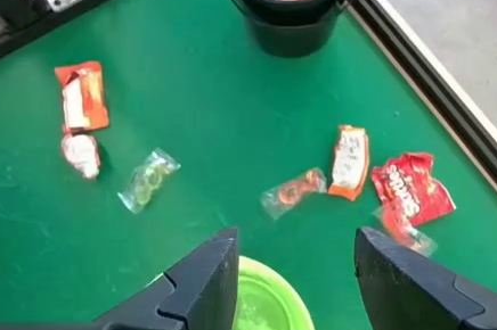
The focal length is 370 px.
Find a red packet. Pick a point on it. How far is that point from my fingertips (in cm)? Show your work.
Where the fingertips would meet: pixel (307, 248), depth: about 10.9 cm
Red packet: pixel (406, 186), depth: about 39.6 cm
Ahead = object depth - fingertip depth = 39.6 - 10.9 = 28.7 cm
Right of the fingertips: about 13.4 cm
Down from the fingertips: about -1.8 cm
Total distance = sqrt(ahead^2 + right^2 + down^2) = sqrt(28.7^2 + 13.4^2 + (-1.8)^2) = 31.7 cm
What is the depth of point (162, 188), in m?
0.423
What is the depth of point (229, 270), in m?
0.090
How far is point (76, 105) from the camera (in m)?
0.435
